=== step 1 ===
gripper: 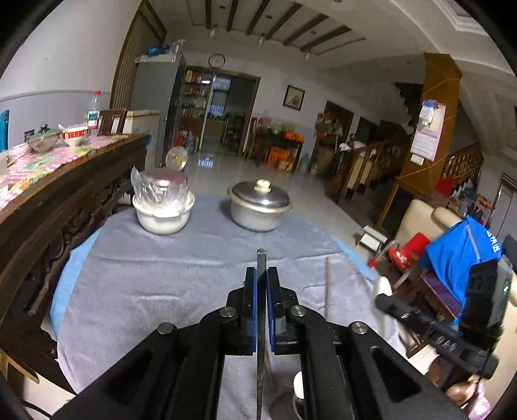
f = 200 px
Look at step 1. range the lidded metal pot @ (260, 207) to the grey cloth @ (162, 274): 0.33 m.
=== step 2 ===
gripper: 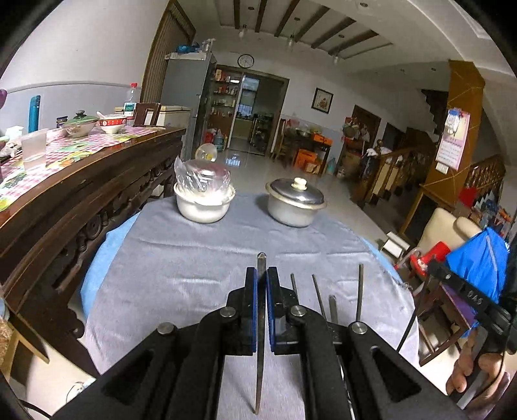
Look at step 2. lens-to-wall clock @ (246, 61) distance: 3.38 m.
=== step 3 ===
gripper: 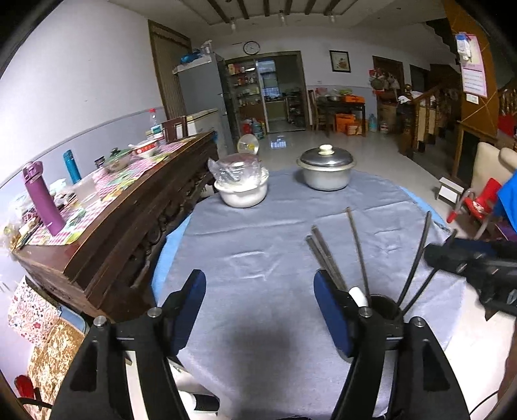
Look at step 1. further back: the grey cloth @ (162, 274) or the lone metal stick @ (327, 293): The lone metal stick.
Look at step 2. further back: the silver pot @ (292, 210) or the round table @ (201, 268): The silver pot.
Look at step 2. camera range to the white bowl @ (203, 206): 0.50 m.
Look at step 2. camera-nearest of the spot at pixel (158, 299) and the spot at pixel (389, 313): The spot at pixel (158, 299).
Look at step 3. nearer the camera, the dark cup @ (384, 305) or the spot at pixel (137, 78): The dark cup @ (384, 305).
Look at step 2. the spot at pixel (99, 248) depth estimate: 0.34 m.
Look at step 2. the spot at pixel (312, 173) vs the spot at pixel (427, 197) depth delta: 2.49 m.
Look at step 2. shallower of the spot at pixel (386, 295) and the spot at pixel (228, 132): The spot at pixel (386, 295).
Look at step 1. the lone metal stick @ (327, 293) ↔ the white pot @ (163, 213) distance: 0.45 m.
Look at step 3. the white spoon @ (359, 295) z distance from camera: 0.22 m.
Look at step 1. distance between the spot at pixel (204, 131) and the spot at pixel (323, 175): 3.15 m.
